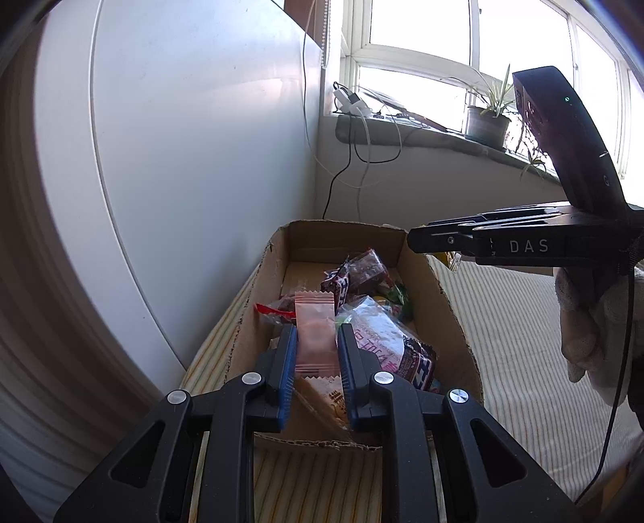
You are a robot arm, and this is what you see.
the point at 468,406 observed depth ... 6 centimeters
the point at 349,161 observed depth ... 62 centimeters
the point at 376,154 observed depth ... 60 centimeters
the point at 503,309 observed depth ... 28 centimeters
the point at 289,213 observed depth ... 49 centimeters
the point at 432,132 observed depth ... 54 centimeters
